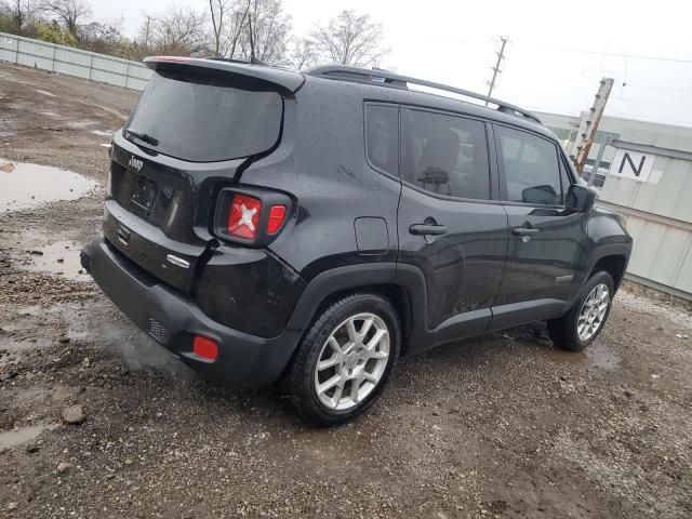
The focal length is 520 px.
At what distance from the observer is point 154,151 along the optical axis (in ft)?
8.89

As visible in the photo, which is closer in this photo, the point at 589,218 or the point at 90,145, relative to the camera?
the point at 589,218

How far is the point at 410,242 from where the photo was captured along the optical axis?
284 cm

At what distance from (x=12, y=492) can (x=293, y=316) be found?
1335mm

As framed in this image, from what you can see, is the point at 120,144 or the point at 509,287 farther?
the point at 509,287

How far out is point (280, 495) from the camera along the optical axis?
93.7 inches

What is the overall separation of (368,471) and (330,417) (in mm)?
350

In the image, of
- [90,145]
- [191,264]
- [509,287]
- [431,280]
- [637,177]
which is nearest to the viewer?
[191,264]

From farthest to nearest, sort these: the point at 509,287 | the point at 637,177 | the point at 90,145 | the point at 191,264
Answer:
the point at 90,145
the point at 637,177
the point at 509,287
the point at 191,264

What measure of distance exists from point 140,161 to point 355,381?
1.65 m

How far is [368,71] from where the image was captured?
2.90 meters

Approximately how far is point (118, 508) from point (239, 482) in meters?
0.51

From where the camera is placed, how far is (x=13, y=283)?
155 inches

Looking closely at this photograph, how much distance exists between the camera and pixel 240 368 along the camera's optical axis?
246 cm

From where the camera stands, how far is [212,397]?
2.99 m

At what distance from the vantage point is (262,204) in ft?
7.61

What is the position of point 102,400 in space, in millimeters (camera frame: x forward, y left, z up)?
(2770, 1287, -745)

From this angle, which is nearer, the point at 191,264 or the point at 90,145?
the point at 191,264

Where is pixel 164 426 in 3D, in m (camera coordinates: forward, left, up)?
(2.67, 0.92, -0.85)

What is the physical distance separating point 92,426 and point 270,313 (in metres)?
1.07

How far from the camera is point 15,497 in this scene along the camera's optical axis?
2.09 metres

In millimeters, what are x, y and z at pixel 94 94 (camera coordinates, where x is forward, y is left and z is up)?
(23141, 11084, 7270)

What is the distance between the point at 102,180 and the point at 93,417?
246 inches
